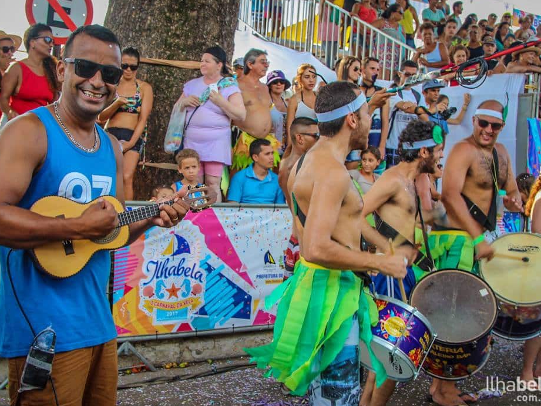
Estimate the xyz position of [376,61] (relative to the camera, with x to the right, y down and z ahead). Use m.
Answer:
(1.48, -1.97, 8.91)

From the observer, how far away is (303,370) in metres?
3.35

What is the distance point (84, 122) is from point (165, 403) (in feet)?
9.41

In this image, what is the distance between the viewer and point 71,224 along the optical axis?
8.20 feet

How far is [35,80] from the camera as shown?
22.8 ft

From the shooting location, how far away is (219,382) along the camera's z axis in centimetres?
553

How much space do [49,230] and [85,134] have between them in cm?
51

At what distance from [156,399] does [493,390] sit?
9.82ft

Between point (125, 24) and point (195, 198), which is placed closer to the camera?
point (195, 198)

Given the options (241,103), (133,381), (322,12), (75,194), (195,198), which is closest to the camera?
(75,194)

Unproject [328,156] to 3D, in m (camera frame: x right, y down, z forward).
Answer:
(0.32, -0.25, 3.51)

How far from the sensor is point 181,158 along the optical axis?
655 cm

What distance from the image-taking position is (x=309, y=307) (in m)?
3.47

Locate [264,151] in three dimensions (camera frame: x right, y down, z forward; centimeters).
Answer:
(-7, -58, 729)

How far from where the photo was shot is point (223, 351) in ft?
20.5

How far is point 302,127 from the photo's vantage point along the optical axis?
6.11 meters

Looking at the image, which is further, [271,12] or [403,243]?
[271,12]

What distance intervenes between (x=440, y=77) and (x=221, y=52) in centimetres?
324

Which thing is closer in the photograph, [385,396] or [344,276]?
[344,276]

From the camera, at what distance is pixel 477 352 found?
4.45 metres

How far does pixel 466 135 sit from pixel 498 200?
4311 millimetres

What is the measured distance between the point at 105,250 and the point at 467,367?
2.83 meters

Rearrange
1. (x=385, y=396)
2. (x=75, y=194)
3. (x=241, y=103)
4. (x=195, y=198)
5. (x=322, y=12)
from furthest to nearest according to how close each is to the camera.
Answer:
1. (x=322, y=12)
2. (x=241, y=103)
3. (x=385, y=396)
4. (x=195, y=198)
5. (x=75, y=194)
